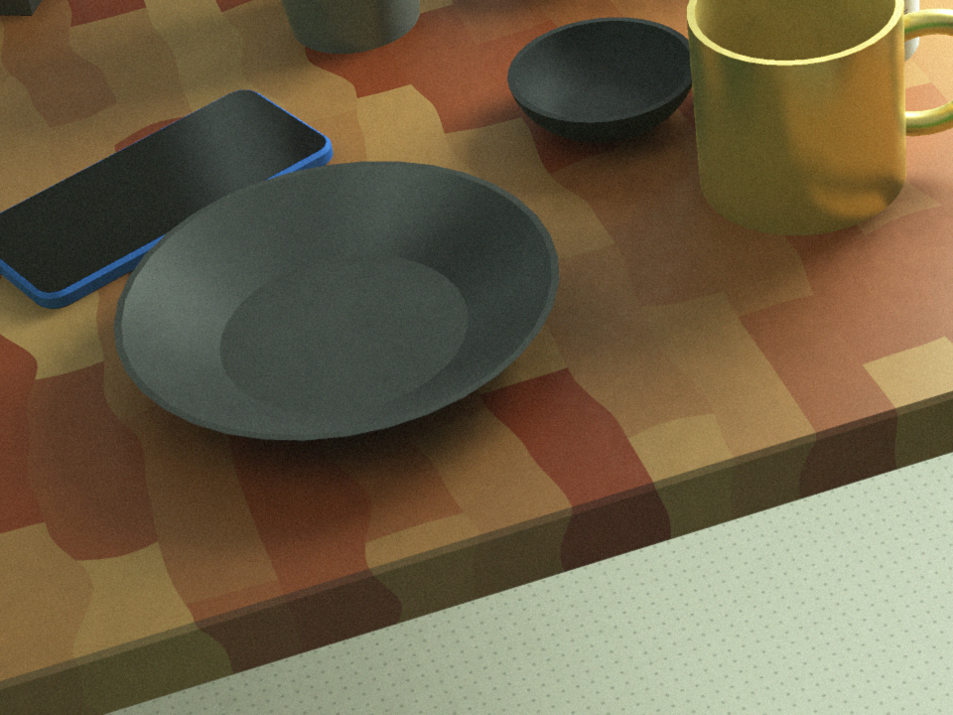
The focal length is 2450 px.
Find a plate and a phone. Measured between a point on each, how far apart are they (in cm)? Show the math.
Plate: at (337, 300), depth ≈ 97.3 cm
Phone: at (148, 195), depth ≈ 103.9 cm
Difference across the image ≈ 9.6 cm
Depth difference = 103.9 - 97.3 = 6.6 cm
Straight-line distance = √(difference across the image² + depth difference²) = √(9.6² + 6.6²) = 11.6 cm
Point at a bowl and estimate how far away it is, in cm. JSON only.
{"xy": [602, 78], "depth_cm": 107.1}
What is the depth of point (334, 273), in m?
0.987
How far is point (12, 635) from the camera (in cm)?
85.4
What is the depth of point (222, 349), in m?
0.958
